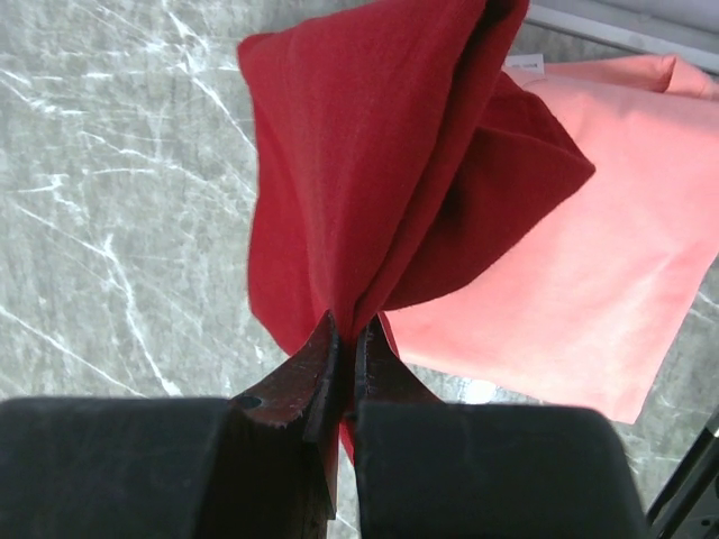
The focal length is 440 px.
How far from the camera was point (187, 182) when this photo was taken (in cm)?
35.3

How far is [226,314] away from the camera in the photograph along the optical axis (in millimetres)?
381

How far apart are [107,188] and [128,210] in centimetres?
2.5

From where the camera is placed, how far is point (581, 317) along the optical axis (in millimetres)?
303

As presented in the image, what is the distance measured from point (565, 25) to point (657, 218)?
137mm

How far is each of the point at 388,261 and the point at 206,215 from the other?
0.270 meters

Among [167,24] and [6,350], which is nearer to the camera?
[167,24]

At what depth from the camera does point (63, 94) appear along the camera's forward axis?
34.9 centimetres

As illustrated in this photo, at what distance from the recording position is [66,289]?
1.322 feet

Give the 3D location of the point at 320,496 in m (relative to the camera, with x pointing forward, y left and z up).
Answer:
(0.070, 0.008, -0.036)

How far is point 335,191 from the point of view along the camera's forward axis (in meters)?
0.131

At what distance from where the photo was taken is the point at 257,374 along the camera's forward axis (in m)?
0.393

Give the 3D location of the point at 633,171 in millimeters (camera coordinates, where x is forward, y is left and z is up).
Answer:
(268, -162, 59)

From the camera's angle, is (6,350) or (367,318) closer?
(367,318)

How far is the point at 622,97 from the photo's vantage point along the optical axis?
0.256m

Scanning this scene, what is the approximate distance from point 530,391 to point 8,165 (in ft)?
1.546

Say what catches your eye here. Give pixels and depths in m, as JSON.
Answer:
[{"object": "deep red shirt", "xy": [371, 168], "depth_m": 0.125}]

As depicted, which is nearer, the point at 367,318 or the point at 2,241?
the point at 367,318
